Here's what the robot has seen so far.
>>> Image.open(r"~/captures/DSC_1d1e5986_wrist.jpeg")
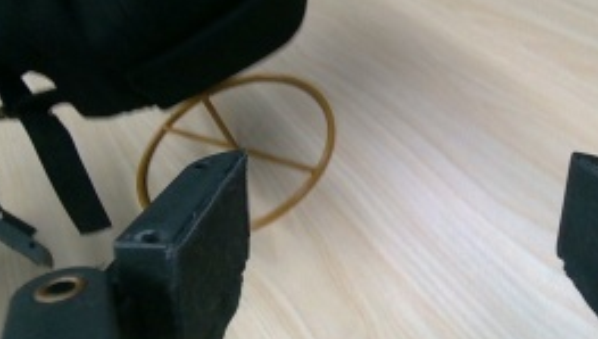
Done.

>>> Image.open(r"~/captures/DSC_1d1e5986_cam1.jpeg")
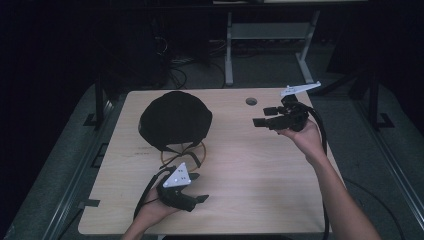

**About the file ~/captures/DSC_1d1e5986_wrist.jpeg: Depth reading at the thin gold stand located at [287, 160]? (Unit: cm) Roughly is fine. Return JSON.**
{"value_cm": 37}

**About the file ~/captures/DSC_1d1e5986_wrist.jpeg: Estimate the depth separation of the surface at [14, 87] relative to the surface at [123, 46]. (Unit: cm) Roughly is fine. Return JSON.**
{"value_cm": 6}

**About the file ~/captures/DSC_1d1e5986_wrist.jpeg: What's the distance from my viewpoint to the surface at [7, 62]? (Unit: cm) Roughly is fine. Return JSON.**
{"value_cm": 22}

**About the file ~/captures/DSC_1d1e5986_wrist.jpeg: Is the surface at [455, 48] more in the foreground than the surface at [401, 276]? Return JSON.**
{"value": false}

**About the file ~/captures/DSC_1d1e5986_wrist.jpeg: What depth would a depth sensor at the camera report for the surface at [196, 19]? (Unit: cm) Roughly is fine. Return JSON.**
{"value_cm": 21}

